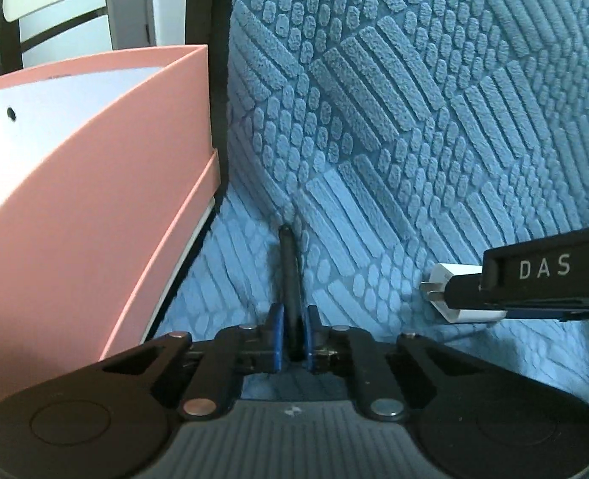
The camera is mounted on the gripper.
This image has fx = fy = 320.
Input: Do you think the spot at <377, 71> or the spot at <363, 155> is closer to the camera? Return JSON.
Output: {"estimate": "spot at <377, 71>"}
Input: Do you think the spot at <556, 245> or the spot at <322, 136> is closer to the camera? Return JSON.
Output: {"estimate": "spot at <556, 245>"}
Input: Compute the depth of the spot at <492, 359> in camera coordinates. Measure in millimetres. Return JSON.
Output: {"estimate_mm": 174}
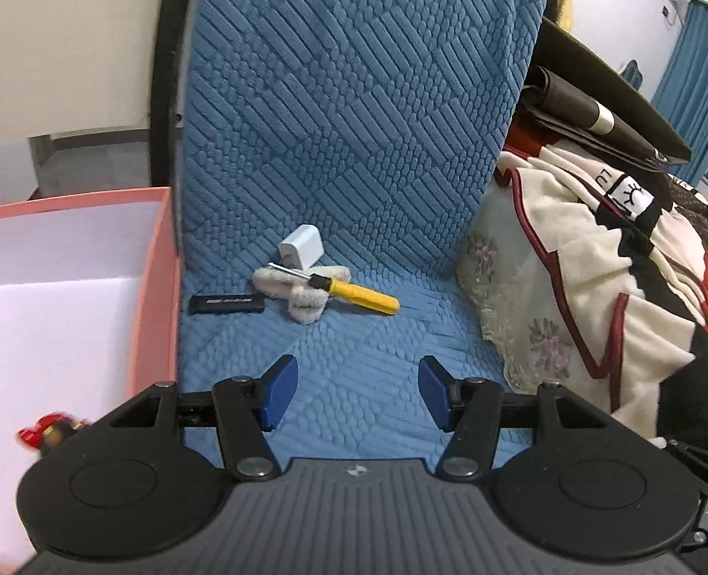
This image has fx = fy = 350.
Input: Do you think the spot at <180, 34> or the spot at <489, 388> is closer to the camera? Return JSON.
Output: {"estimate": "spot at <489, 388>"}
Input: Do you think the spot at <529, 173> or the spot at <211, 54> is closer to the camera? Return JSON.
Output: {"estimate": "spot at <211, 54>"}
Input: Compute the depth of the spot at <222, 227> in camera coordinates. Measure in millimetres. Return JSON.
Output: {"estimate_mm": 351}
